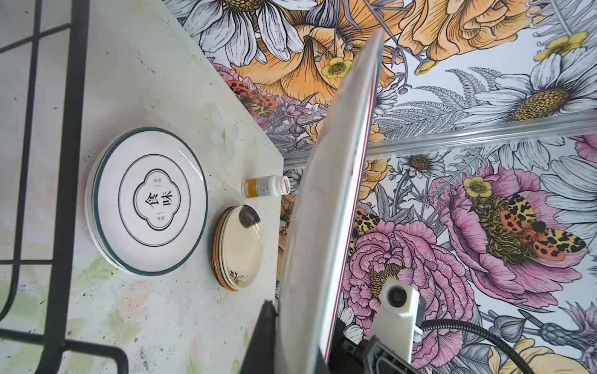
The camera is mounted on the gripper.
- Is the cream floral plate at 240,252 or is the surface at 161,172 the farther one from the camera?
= cream floral plate at 240,252
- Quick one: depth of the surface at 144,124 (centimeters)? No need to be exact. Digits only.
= 35
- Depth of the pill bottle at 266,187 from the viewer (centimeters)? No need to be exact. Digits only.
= 57
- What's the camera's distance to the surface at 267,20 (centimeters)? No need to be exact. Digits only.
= 44
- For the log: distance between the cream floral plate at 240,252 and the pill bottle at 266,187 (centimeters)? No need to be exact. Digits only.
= 14
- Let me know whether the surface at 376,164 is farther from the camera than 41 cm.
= Yes.
